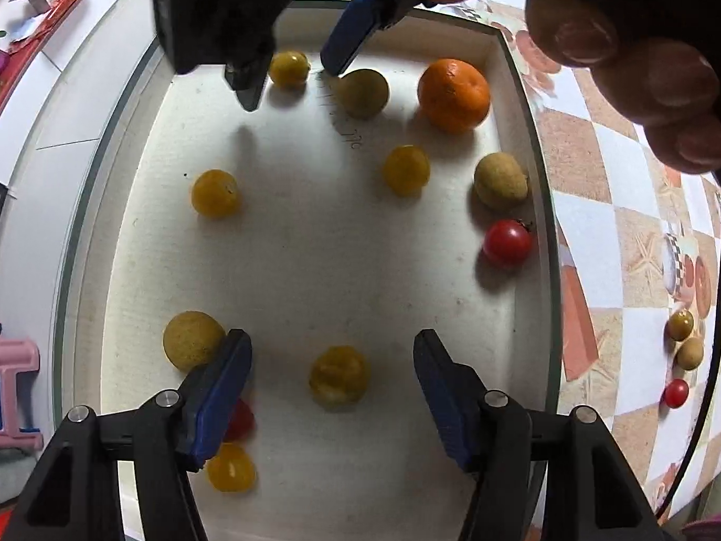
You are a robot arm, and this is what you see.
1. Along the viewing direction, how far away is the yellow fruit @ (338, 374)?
119 mm.
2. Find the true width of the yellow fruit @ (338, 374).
24 mm.
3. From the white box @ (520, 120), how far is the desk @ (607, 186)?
92 mm.
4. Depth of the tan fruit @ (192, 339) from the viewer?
110 mm.
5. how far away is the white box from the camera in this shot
136 mm.
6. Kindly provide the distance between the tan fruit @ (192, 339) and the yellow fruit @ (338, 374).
57 mm.
